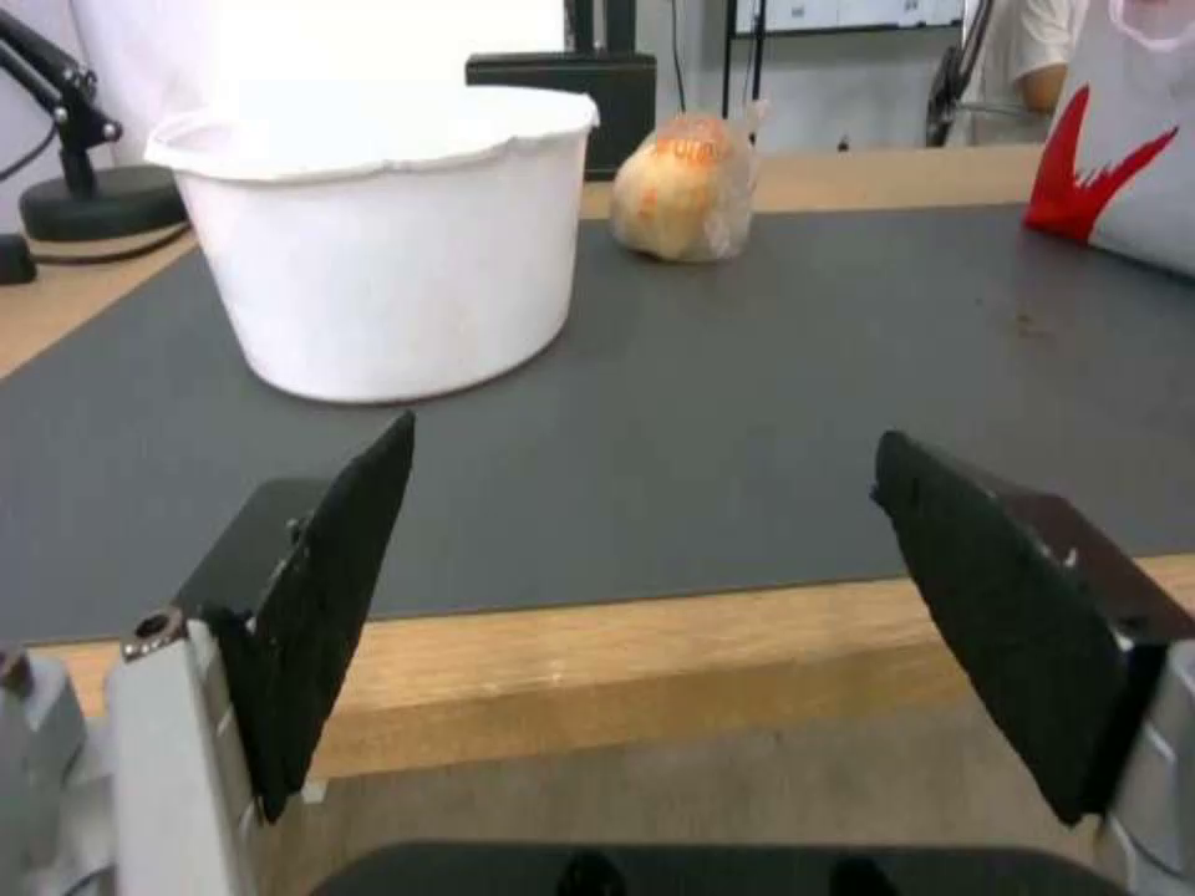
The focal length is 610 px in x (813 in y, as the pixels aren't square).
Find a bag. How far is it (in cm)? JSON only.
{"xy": [686, 184], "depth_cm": 41.0}
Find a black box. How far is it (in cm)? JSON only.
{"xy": [620, 79], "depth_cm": 62.7}
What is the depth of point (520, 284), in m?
0.30
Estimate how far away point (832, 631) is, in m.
0.20
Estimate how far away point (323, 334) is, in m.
0.28
